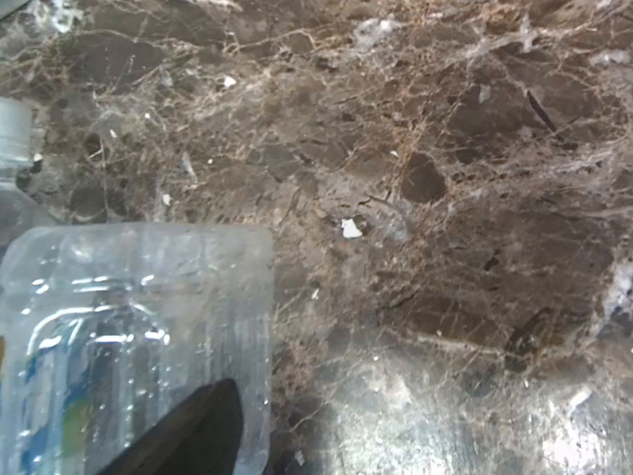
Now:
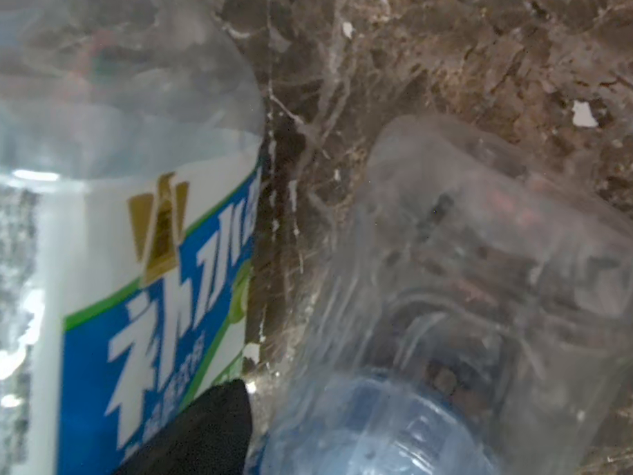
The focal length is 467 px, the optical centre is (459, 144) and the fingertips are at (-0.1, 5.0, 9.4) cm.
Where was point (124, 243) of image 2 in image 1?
out of view
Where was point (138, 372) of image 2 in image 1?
out of view
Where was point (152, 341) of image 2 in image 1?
out of view
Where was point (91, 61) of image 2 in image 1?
out of view
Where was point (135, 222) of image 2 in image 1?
out of view
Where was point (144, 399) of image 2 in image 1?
out of view
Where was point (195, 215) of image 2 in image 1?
[12, 360]
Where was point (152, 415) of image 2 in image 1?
out of view
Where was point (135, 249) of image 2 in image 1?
out of view
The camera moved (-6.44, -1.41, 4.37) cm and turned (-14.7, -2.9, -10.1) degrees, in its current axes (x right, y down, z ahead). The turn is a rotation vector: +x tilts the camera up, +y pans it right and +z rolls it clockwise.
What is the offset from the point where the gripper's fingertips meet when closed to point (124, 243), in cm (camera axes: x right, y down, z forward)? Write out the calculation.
In image 1: out of view, so can't triangulate
Depth by eye ~ 7.6 cm
Right of the camera = (x - centre x) * depth / focal length = (124 - 459) * 7.6 / 467 = -5.5 cm
Down from the camera = (y - centre y) * depth / focal length = (243 - 144) * 7.6 / 467 = 1.6 cm
Offset = (right, down, depth) - fingertips = (-5.5, 1.6, 7.6) - (-0.1, 5.0, 9.4) = (-5.4, -3.4, -1.8) cm
Would closing now pinch that exact spot? no
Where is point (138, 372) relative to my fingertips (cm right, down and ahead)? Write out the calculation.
In image 1: out of view, so can't triangulate
Depth by eye ~ 8.3 cm
Right of the camera ~ -5.8 cm
Down from the camera ~ 3.8 cm
Offset = (right, down, depth) - fingertips = (-5.8, 3.8, 8.3) - (-0.1, 5.0, 9.4) = (-5.7, -1.2, -1.1) cm
Would closing now pinch that exact spot? no
